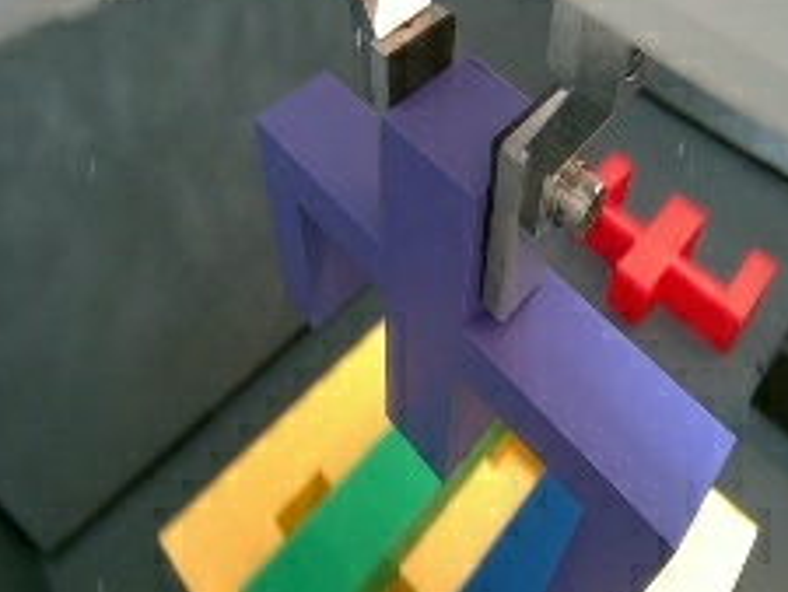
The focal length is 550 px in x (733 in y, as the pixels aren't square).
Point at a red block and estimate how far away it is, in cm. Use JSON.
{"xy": [653, 264], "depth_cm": 43.9}
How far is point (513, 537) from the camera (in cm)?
26.5
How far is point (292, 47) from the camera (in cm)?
41.8
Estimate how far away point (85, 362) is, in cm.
33.9
